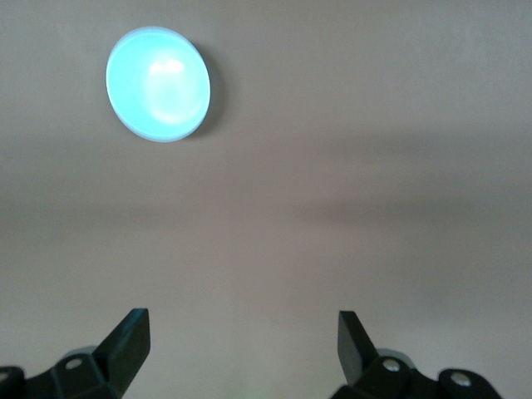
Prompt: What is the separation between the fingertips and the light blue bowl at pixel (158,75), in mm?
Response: About 337 millimetres straight-line.

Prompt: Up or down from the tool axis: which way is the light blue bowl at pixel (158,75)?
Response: Shift up.

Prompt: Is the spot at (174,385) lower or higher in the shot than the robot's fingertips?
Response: The spot at (174,385) is lower in the shot.

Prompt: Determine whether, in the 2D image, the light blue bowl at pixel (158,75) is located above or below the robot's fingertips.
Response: The light blue bowl at pixel (158,75) appears above the robot's fingertips in the 2D image.

